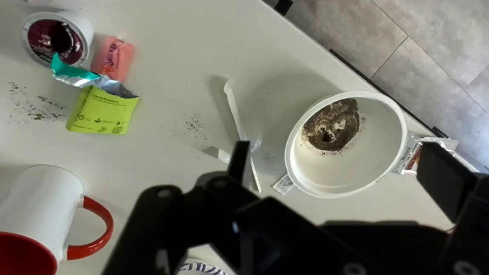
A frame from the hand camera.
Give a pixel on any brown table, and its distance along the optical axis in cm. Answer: No brown table in view, so I can't say.
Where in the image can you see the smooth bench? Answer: column 183, row 49
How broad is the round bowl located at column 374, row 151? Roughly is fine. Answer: 15 cm.
